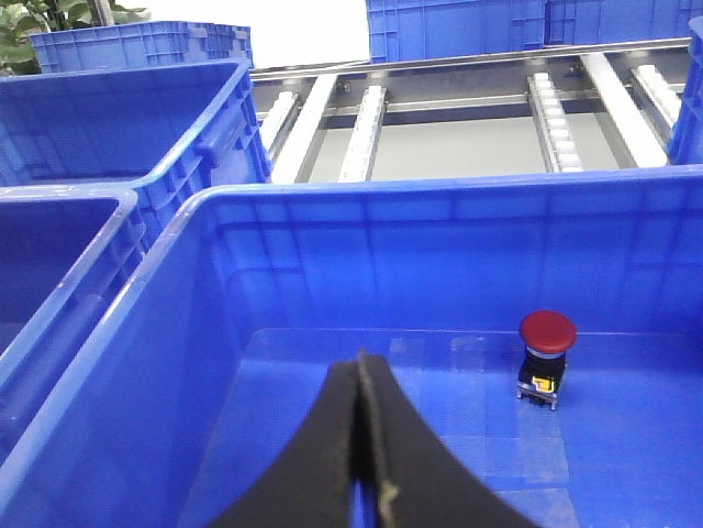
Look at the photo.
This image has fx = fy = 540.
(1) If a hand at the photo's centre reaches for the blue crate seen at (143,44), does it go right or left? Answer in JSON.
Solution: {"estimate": "left"}
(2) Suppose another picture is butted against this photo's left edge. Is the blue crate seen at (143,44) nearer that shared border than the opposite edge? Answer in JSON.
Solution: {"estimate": "yes"}
